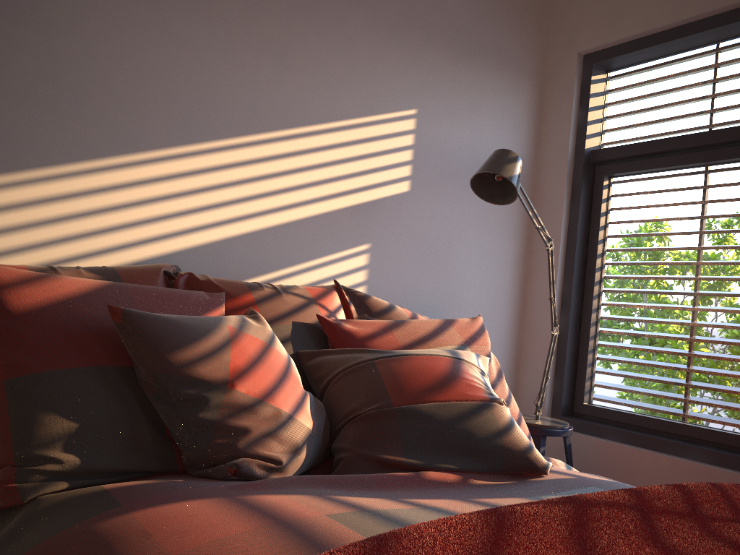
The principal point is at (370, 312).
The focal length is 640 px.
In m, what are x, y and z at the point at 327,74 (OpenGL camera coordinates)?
(-0.17, 0.98, -2.64)

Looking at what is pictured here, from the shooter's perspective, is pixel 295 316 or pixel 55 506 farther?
pixel 295 316

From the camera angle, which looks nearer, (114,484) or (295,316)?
(114,484)

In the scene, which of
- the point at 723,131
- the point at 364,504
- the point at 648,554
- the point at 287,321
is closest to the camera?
the point at 648,554

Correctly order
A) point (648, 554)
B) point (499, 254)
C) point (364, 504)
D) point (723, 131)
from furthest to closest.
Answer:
point (499, 254) > point (723, 131) > point (364, 504) > point (648, 554)

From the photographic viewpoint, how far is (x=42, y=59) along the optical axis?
201 centimetres

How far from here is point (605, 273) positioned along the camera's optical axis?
3285 mm

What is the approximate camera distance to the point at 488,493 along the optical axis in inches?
60.2

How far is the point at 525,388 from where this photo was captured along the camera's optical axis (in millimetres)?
3429

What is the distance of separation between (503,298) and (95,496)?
246cm

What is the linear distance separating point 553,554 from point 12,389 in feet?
3.82

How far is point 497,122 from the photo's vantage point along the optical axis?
3.25m

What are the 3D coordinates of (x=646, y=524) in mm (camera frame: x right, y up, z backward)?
(479, -367, -1109)

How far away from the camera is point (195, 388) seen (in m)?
1.50

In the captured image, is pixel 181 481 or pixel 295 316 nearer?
pixel 181 481

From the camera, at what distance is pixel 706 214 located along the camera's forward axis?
2.90m

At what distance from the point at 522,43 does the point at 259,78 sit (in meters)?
1.57

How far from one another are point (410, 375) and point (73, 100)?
1401mm

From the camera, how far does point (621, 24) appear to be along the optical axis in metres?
3.11

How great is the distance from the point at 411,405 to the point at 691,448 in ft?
5.54

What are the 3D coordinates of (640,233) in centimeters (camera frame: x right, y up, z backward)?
(133, 39, -314)

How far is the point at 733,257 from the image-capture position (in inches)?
110

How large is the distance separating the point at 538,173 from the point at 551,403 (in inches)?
48.4
